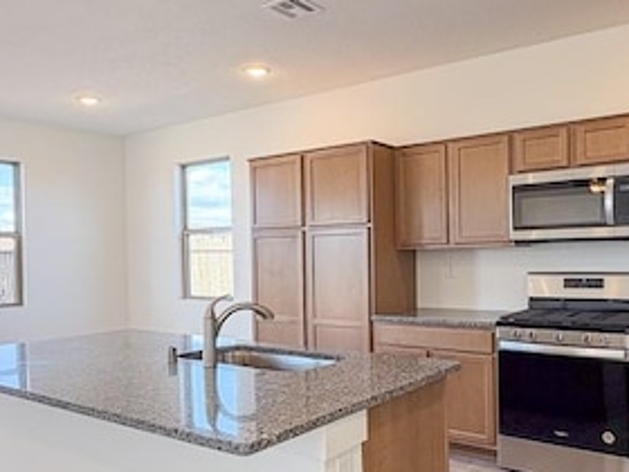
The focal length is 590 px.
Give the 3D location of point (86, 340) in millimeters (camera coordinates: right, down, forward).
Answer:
(-1152, 546, 3152)

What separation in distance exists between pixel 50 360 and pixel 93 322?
172 inches

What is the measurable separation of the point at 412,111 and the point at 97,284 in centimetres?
416

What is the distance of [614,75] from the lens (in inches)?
141

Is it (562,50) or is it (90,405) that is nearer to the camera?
(90,405)

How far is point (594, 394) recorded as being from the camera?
306 centimetres

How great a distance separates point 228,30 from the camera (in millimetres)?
3704

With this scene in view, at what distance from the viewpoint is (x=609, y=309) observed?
3.51 meters

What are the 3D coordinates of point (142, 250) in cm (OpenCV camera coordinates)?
(-190, 18, 692)

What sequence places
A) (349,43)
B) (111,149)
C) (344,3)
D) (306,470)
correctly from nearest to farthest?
(306,470) < (344,3) < (349,43) < (111,149)

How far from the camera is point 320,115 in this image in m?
5.19

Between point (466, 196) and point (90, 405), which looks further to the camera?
point (466, 196)

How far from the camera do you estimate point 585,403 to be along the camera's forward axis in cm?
309

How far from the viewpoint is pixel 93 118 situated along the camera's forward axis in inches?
241

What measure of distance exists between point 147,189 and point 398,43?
387 cm

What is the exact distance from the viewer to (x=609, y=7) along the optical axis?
10.8ft

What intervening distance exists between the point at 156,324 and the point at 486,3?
498 centimetres

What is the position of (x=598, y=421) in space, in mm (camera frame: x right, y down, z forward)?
(1569, 1020, 3059)

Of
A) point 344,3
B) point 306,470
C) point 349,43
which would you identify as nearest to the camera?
point 306,470

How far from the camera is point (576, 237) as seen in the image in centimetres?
344

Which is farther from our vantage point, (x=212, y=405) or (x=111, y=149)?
(x=111, y=149)

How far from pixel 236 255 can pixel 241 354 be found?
3089 mm

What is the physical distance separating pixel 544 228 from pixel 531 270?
46cm
